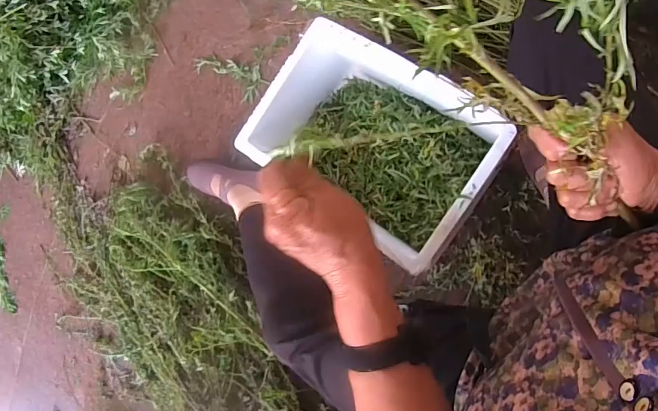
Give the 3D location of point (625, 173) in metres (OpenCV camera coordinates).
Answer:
(0.214, -0.029, 0.285)

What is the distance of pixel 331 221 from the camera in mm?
322

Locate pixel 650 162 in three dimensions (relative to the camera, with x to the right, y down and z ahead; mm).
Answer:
(238, -39, 282)

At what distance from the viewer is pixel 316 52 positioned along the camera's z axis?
822 mm

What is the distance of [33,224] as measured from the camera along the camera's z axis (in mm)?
1305

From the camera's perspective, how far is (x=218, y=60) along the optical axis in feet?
3.654

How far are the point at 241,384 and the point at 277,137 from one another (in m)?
0.497

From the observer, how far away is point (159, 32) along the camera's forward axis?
1.186 m

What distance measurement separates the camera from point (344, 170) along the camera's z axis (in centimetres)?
87.7

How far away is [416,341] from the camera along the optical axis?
1.633 feet

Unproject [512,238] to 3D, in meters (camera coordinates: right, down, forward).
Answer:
(0.360, 0.058, 0.856)

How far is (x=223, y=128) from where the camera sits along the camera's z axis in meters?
1.084

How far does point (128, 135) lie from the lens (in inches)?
47.11
